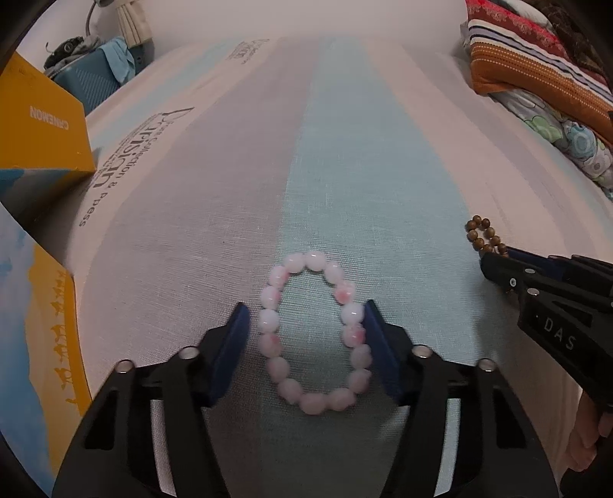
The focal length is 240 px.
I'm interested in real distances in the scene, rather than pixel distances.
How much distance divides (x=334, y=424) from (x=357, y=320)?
0.173 ft

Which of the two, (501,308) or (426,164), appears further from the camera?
(426,164)

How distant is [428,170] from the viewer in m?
0.185

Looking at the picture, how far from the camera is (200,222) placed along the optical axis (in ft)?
0.491

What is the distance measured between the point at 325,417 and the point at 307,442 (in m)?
0.015

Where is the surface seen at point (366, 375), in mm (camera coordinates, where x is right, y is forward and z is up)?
(28, 96, -57)

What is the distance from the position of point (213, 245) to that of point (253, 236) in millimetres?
26

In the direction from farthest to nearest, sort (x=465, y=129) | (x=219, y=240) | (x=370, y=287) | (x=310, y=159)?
(x=465, y=129) → (x=310, y=159) → (x=219, y=240) → (x=370, y=287)

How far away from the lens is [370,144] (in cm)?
20.5

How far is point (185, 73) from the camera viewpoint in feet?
1.469

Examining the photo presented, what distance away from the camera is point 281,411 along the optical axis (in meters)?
0.088

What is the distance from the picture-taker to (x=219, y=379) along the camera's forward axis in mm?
68

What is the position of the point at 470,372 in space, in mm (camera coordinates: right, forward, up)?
(60, 61, -44)

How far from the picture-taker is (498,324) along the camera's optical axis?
0.103 meters

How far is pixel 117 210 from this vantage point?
6.34 inches

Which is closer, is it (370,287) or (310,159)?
(370,287)

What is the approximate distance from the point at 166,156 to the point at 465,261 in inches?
11.26

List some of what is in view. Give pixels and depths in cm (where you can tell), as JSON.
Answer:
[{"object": "yellow box", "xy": [38, 126]}, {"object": "striped bedsheet", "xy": [345, 153], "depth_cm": 19.4}, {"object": "pink bead bracelet", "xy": [314, 331]}]
